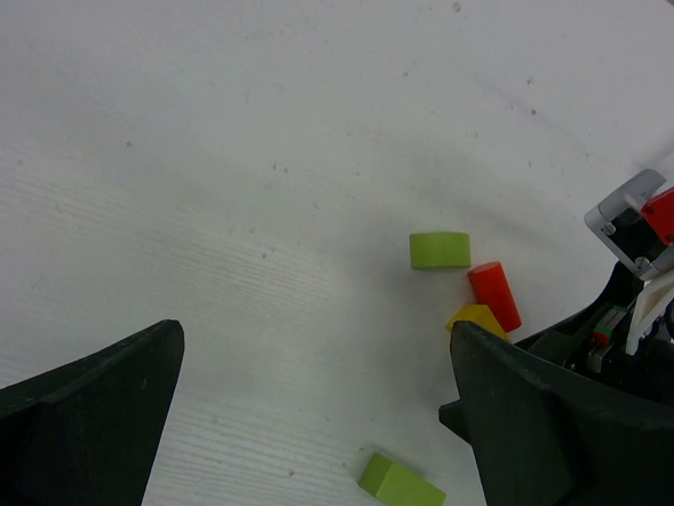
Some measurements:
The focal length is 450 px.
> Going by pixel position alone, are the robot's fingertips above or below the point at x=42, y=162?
below
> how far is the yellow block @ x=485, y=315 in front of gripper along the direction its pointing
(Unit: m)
0.111 m
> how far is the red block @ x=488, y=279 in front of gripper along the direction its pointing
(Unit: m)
0.137 m
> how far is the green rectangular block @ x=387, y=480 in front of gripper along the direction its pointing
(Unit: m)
0.011 m
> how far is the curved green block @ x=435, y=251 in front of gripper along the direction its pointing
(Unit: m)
0.146 m
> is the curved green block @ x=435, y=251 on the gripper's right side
yep
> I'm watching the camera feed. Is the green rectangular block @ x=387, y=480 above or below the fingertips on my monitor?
below
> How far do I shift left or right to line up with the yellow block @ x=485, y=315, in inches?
right: 4.5 in
